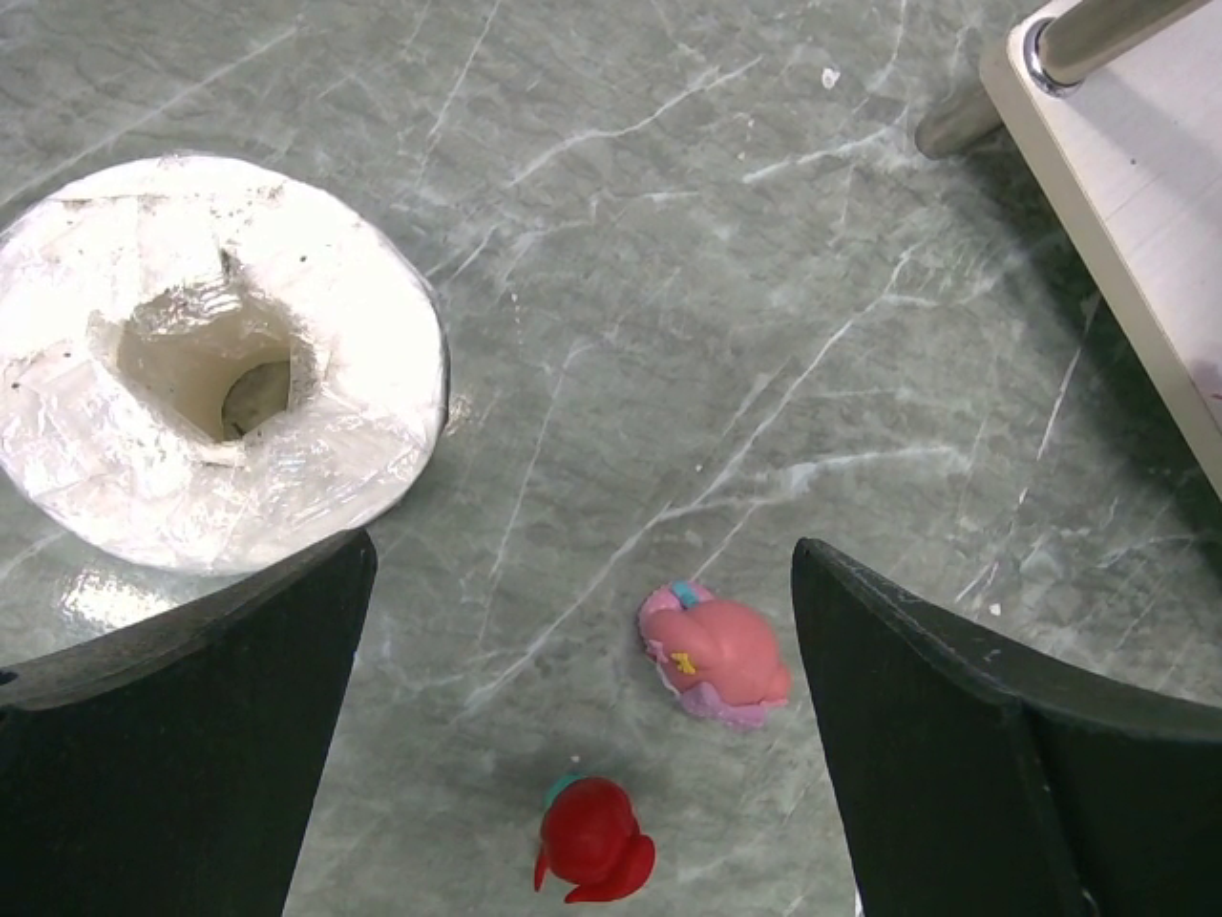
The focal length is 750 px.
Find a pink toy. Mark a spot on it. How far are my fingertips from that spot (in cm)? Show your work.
Where the fingertips would meet: at (578, 552), depth ≈ 14.9 cm
Pink toy: at (715, 650), depth ≈ 25.3 cm
Forward = object depth - fingertip depth = 25.3 - 14.9 = 10.4 cm
Right of the fingertips ≈ 4.2 cm
Down from the fingertips ≈ 4.6 cm
Total distance = √(forward² + right² + down²) = √(10.4² + 4.2² + 4.6²) = 12.1 cm
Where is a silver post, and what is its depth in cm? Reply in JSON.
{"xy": [1089, 37], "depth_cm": 26.9}
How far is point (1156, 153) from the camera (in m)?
0.304
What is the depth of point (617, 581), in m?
0.301
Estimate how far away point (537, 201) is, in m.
0.298
